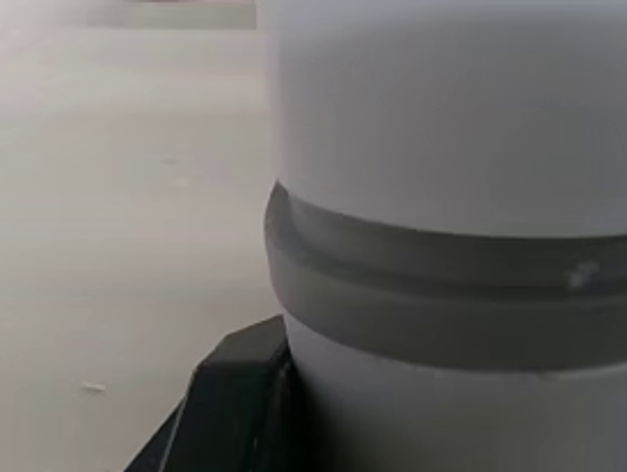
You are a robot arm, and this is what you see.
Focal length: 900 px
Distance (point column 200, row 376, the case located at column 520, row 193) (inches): 1.3
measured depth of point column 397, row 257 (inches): 2.6
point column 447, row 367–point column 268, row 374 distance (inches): 0.7
